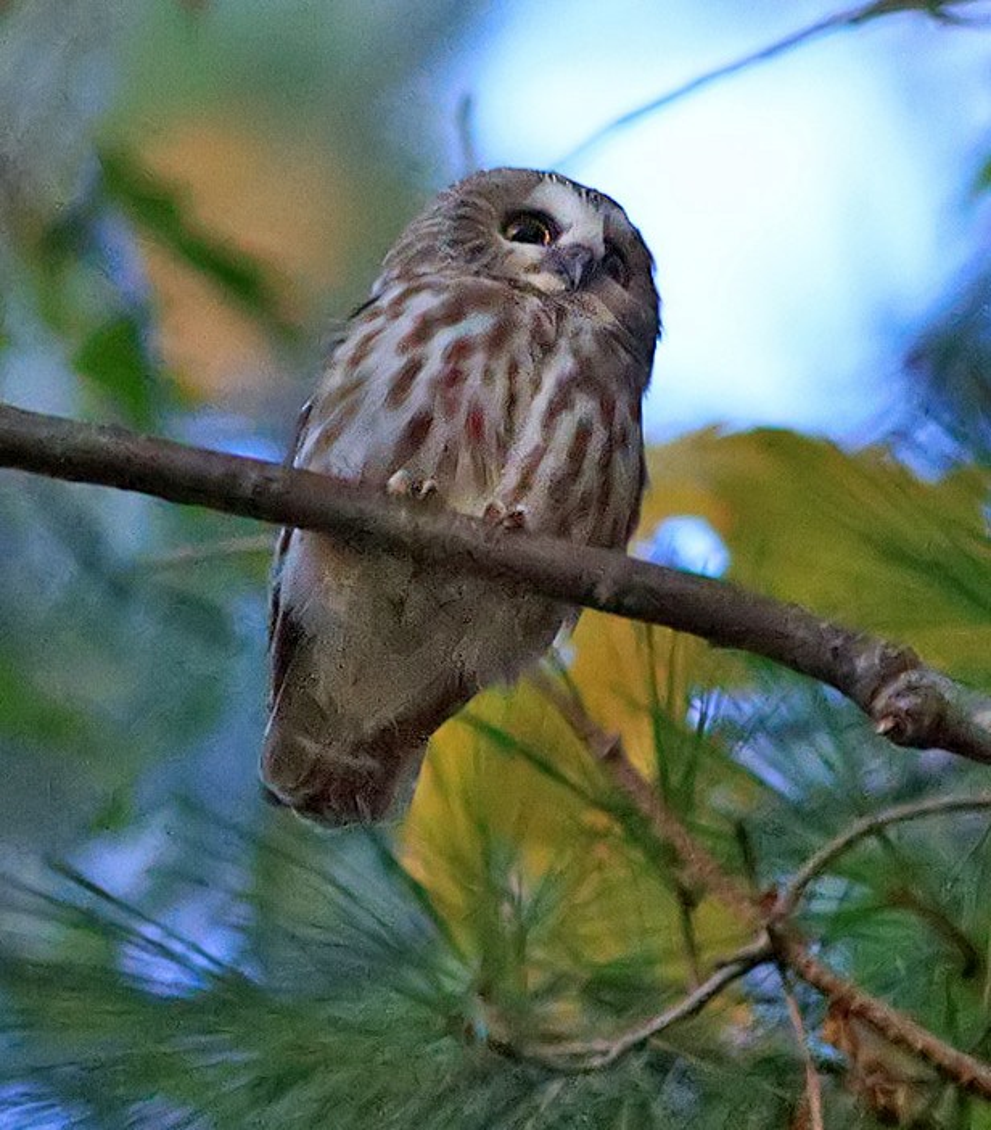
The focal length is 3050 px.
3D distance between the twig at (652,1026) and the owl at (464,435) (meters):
0.22
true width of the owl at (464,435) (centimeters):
10
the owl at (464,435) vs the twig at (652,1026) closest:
twig
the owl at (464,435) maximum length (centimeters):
20
